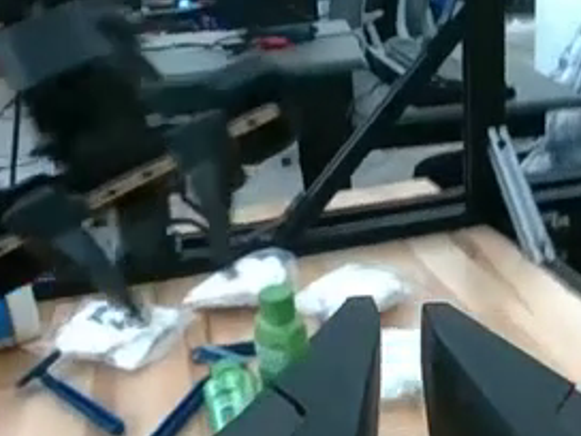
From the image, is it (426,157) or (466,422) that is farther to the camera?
(426,157)

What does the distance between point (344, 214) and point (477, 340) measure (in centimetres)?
66.6

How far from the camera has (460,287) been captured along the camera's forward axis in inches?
24.28

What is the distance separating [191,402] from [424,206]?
0.382 metres

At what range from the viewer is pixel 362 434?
6.9 centimetres

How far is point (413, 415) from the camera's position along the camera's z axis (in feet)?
1.495

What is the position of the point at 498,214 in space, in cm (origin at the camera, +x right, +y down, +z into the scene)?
(22.4, -0.3, 72.9)

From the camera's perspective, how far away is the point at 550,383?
7.4 cm

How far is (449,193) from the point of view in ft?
2.551

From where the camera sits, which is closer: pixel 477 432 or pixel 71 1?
pixel 477 432

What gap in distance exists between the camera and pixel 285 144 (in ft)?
1.262

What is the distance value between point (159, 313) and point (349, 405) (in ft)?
1.799

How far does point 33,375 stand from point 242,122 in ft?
0.986

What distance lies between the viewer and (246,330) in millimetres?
585

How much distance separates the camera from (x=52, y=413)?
1.654ft

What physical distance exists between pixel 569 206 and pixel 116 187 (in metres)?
0.563

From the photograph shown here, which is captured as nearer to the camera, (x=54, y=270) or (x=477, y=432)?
(x=477, y=432)

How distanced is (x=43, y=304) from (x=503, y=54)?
50.8 cm

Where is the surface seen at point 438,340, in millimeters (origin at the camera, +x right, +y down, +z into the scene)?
(20, 16, 90)

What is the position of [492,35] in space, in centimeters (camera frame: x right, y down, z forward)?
(20.2, -18.2, 67.4)

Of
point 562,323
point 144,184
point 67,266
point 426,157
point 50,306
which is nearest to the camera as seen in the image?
point 67,266

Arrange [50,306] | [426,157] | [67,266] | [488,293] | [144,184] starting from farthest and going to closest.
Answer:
[426,157]
[50,306]
[488,293]
[144,184]
[67,266]

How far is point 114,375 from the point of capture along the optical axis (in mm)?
544
